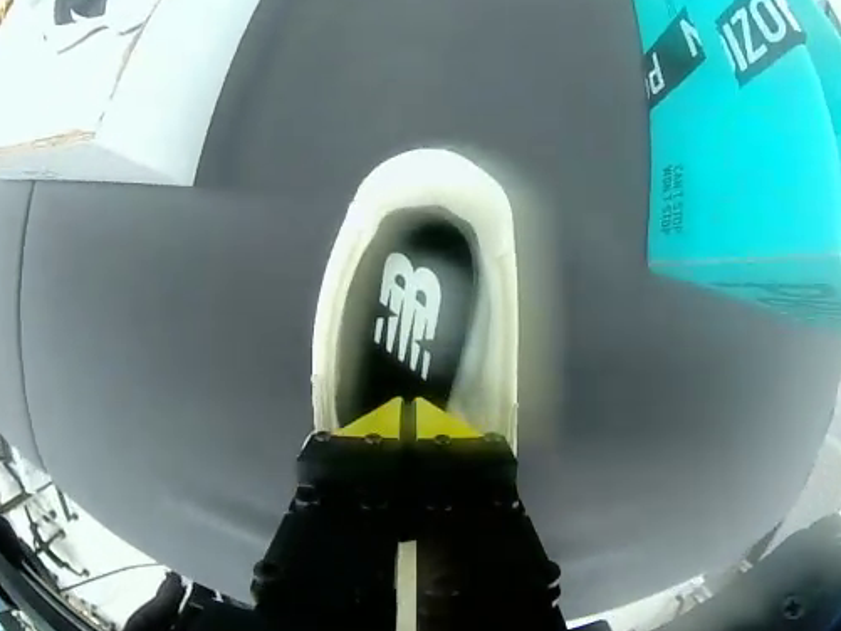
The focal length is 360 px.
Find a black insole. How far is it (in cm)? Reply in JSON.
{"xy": [412, 296], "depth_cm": 14.0}
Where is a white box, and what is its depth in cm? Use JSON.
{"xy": [146, 86], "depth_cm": 13.0}
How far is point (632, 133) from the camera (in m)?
0.212
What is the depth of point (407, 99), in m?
0.207
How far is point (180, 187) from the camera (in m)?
0.203
